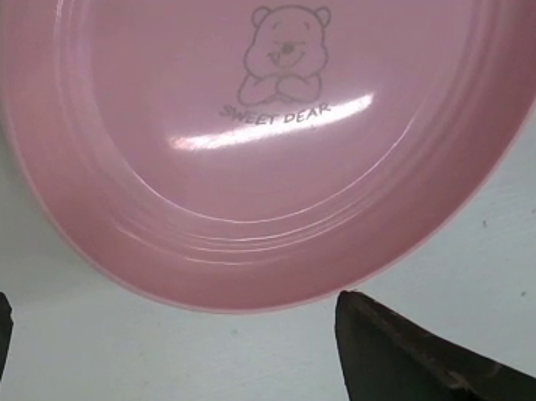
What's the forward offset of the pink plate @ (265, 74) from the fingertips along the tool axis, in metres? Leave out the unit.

0.096

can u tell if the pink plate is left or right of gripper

right

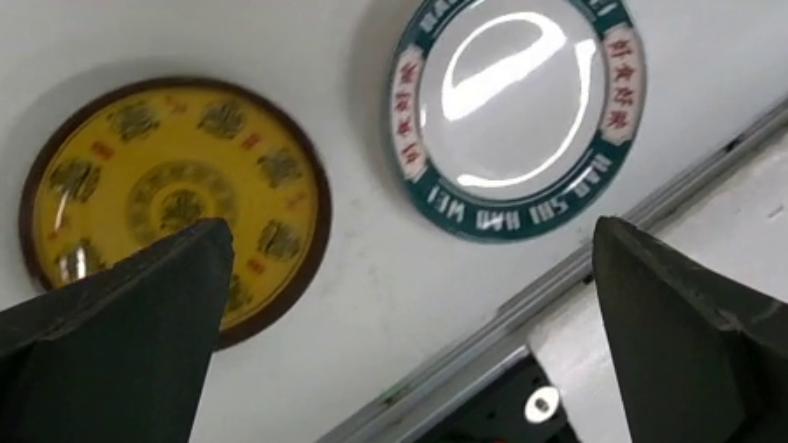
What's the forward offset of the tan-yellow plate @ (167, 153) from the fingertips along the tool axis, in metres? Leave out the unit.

0.139

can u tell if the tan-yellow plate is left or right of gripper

left

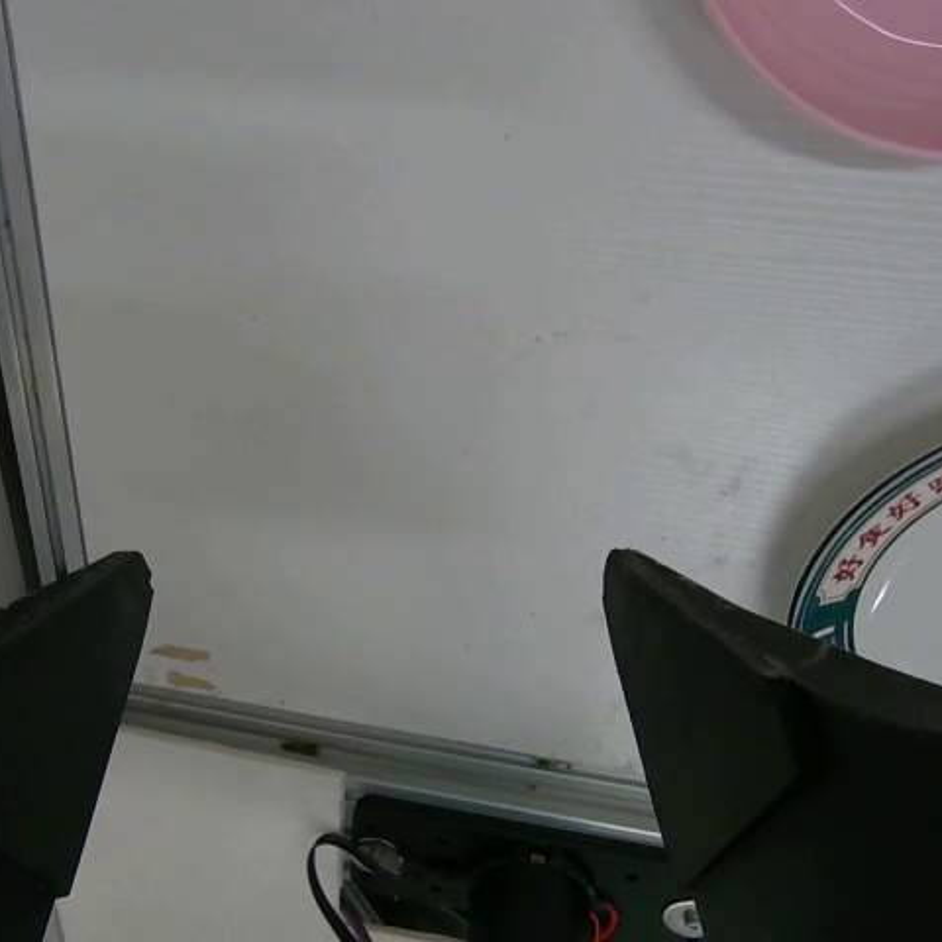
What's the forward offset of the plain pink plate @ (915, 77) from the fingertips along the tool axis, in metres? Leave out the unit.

0.149

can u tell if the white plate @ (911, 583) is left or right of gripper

right

